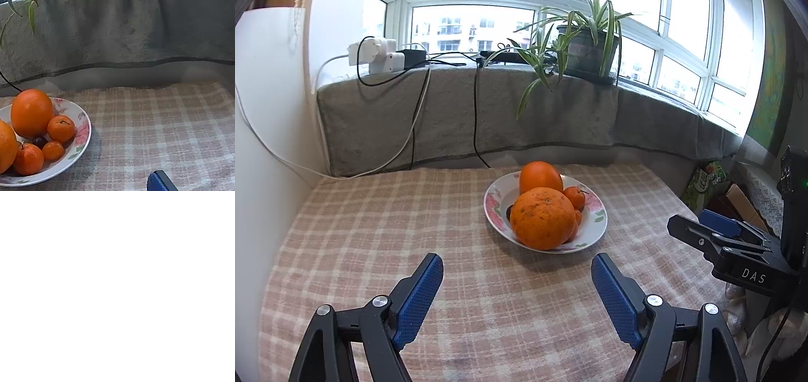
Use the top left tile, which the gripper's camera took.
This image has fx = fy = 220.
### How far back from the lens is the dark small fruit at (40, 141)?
26.8 cm

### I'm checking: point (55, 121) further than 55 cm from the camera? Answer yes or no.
No

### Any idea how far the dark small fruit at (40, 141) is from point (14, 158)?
4.7 cm

